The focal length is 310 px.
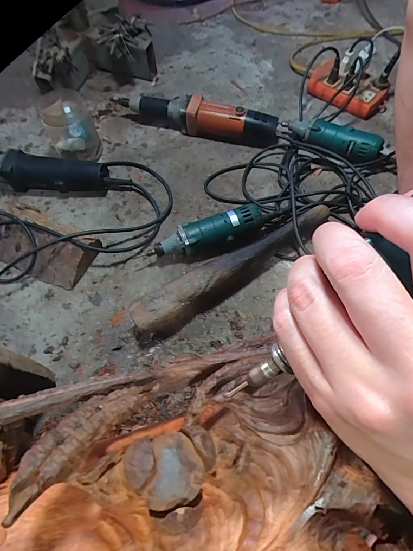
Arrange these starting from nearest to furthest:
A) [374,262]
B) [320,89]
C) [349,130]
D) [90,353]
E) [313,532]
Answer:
[374,262]
[313,532]
[90,353]
[349,130]
[320,89]

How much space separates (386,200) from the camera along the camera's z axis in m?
0.118

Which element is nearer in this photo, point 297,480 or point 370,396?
point 370,396

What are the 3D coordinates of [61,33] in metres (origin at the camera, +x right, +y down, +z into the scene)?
(-0.343, -0.572, 0.727)

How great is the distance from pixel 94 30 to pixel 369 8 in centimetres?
76.9

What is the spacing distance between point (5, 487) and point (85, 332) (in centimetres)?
35.0

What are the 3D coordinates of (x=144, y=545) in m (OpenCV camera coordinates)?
(-0.032, 0.137, 0.156)

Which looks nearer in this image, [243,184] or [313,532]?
[313,532]

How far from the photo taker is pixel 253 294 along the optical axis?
52.4 centimetres

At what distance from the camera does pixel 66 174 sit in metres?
0.615

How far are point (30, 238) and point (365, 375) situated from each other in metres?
0.572

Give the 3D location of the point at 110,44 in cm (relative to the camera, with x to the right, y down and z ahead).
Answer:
(-22.4, -54.1, 72.0)

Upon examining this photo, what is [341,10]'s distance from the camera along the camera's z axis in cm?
91.1

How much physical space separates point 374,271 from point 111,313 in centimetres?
46.5

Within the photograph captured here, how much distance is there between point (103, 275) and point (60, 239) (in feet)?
0.302

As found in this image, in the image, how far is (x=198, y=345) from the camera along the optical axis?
48.1cm

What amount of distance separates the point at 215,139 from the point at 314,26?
555 millimetres

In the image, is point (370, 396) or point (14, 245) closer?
point (370, 396)

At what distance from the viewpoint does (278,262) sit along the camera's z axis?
1.825ft

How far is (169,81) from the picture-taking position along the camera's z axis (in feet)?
2.734

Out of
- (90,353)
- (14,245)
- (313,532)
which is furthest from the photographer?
(14,245)

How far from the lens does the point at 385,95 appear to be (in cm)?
71.3

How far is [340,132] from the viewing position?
0.624m
